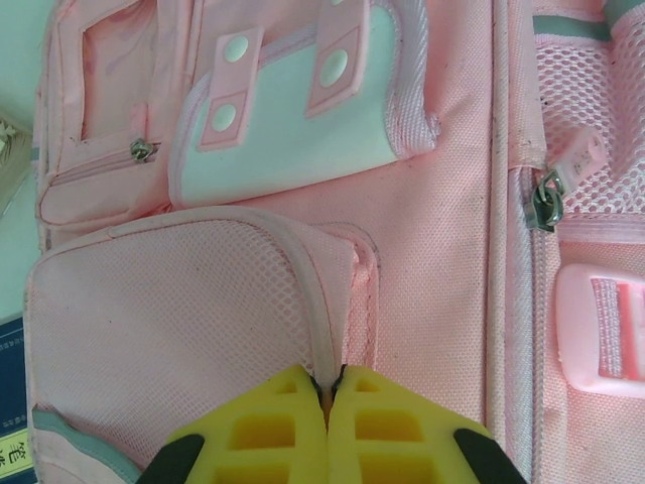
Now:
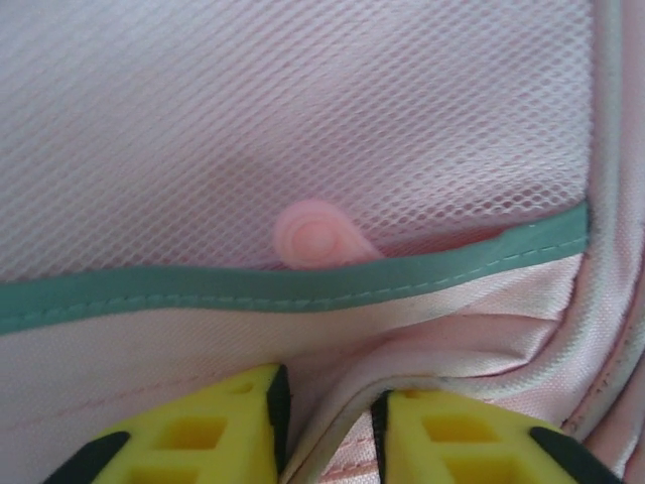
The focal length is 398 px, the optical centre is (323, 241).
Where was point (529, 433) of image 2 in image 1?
on the gripper
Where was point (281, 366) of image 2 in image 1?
on the gripper
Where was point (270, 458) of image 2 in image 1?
on the gripper
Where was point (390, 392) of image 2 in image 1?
on the gripper
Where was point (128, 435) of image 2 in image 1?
on the gripper
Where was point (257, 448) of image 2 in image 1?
on the gripper
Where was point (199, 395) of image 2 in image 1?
on the gripper
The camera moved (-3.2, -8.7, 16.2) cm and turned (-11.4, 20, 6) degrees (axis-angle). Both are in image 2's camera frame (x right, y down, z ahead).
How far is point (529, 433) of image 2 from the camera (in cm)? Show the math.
In image 1: it moves with the camera, so can't triangulate
Depth ~ 6.2 cm
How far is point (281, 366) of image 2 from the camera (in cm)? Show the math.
In image 1: it moves with the camera, so can't triangulate
Depth ~ 8.9 cm
